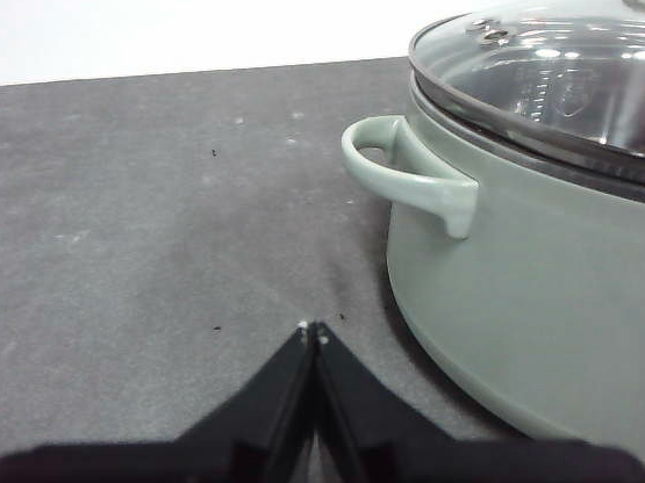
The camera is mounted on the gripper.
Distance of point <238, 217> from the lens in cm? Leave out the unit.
40.3
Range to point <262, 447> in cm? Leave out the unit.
7.3
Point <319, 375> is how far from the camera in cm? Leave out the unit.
10.7
